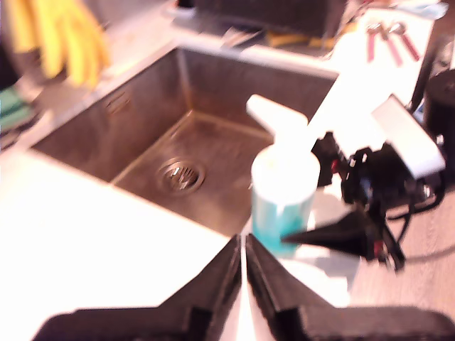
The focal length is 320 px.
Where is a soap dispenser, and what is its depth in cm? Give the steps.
Location: (286, 168)
Opposite edges: (252, 176), (319, 173)
Apparent size = √((319 - 252)² + (176 - 173)²) = 67 px
True size ≈ 5.8 cm
Depth = focal length · true size / apparent size = 320 · 5.8 / 67 = 27.7 cm
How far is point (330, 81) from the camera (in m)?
0.653
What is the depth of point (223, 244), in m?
0.364
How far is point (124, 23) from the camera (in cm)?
76.5
